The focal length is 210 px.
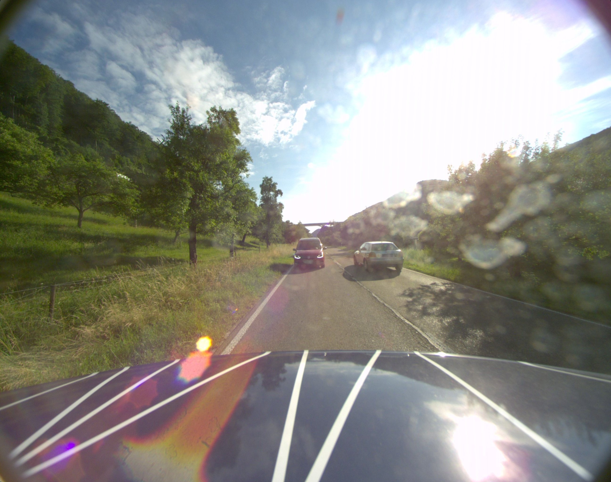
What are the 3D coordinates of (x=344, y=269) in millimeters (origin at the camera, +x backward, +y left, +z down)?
(-12090, -2136, 1463)

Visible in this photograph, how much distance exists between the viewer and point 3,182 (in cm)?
1147

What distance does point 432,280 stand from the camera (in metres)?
8.33

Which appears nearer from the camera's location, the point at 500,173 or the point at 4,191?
the point at 500,173

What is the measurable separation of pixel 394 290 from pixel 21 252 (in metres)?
14.4

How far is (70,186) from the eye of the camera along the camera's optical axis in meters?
15.0

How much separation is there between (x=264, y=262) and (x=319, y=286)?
604 centimetres

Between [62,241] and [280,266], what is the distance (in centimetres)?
1117

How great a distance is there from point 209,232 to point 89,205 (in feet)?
42.5

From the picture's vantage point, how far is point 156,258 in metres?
12.9

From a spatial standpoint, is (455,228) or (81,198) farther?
(81,198)

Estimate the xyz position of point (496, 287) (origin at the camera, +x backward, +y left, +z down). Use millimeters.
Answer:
(-6199, -5483, 1277)

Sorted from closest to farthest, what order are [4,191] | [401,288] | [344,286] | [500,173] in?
[401,288], [344,286], [500,173], [4,191]

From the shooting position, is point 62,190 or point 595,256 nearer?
point 595,256

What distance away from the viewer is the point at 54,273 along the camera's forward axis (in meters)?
8.04

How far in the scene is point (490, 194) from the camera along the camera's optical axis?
8.59m

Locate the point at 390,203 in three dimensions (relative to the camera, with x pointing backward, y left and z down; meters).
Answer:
(-28.91, -11.29, -5.43)

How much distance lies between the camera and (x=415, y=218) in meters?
66.7

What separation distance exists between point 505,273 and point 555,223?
188 inches

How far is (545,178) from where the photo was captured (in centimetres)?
733

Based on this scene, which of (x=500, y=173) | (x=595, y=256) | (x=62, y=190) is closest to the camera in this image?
(x=500, y=173)

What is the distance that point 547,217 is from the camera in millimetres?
7558

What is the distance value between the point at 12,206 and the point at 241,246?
66.3 ft
